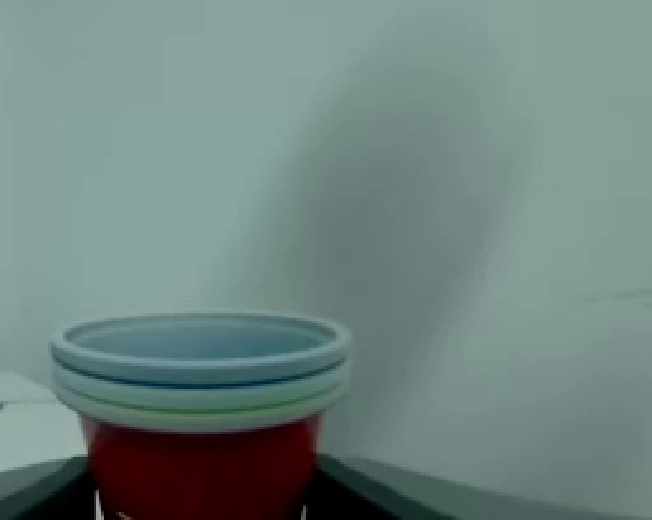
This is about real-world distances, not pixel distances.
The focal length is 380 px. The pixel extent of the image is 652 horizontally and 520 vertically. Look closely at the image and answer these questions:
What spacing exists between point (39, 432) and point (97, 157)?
1.497 ft

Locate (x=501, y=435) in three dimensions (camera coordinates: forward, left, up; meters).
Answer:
(0.439, -0.217, -0.202)

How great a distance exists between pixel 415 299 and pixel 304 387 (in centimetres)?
40.4

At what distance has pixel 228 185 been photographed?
507 mm

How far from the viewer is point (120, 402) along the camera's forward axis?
5.4cm

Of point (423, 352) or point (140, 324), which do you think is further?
point (423, 352)

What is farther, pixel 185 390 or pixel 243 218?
pixel 243 218

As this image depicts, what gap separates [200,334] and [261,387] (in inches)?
1.63

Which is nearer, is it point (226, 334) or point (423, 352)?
point (226, 334)

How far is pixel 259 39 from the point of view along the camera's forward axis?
0.49 meters

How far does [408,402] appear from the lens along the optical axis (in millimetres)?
464

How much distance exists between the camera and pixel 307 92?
18.70 inches

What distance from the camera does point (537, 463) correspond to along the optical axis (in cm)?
42.9

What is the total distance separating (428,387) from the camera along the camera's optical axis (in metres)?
0.46

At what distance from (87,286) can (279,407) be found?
0.66 metres

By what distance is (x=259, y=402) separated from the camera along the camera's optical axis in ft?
0.20

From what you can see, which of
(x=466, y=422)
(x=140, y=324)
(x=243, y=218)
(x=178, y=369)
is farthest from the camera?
(x=243, y=218)

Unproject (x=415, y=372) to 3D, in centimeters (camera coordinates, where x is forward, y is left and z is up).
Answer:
(46.1, -11.0, -13.2)

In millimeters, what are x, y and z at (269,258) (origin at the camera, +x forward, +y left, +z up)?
(498, 73, 2)

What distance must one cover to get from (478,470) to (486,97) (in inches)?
17.08

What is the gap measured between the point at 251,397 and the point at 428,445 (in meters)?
0.47

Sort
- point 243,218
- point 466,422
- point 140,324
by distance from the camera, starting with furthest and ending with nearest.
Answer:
point 243,218, point 466,422, point 140,324

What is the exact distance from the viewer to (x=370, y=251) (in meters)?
0.47
